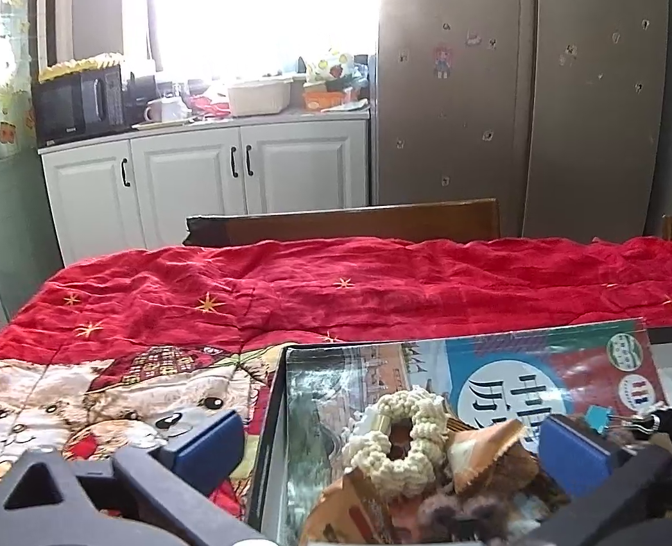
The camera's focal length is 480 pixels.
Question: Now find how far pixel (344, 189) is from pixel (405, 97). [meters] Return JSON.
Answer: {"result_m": 0.52}

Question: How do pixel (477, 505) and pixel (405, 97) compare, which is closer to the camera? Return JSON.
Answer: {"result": "pixel (477, 505)"}

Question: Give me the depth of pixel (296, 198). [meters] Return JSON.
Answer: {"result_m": 1.72}

